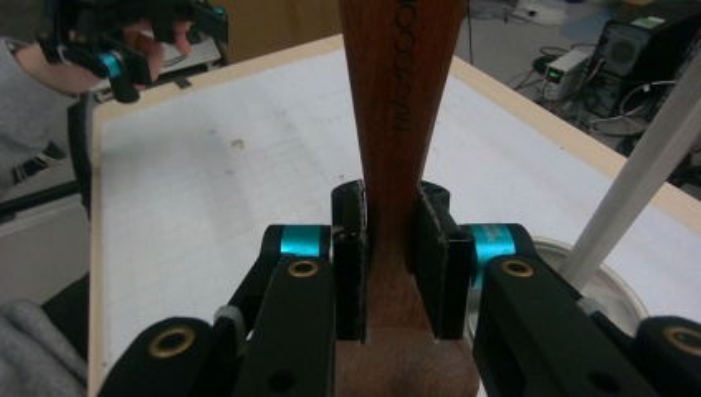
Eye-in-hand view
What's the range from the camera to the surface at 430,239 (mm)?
It's about 82 mm away.
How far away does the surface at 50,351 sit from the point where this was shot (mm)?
The depth is 329 mm.
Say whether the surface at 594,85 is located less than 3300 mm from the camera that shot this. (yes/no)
yes
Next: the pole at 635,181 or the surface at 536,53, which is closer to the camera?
The pole at 635,181.
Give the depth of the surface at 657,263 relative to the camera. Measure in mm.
The depth is 307 mm.
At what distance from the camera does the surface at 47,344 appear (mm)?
Around 330 mm.
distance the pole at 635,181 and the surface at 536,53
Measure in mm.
Somewhere around 2151 mm.
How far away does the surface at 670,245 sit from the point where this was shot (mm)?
317 mm.
